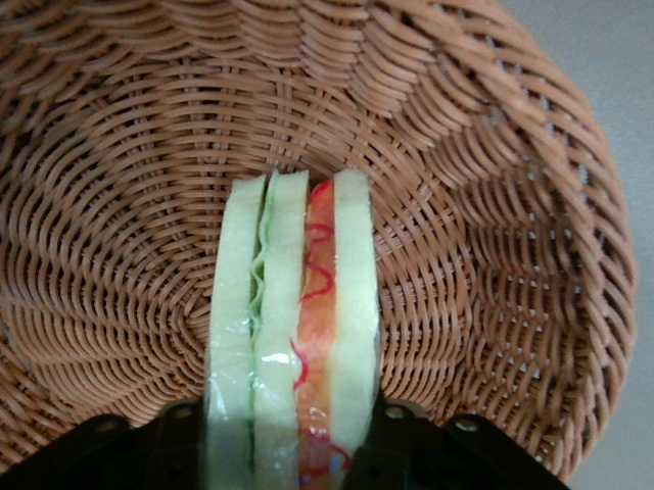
How far does the reddish-brown wicker basket at <491, 204> lie from the point of view of this shot?
14.0 cm
How far does the point at <514, 252> lie from the point of view of this shot?
14.4 cm
How far does the point at <177, 158> lie from the point of view of this shot?
15.0 cm
How far does the point at <404, 443> lie from the point of view of this shot?
10.0 cm
How far does the point at <571, 124> lie from the point of view of this shot?
10.4 cm
How far does the point at <65, 57> lie from the point of view of this shot?
12.8 cm
How far off is the point at <438, 260> from whoever took this picture?
16.4 cm
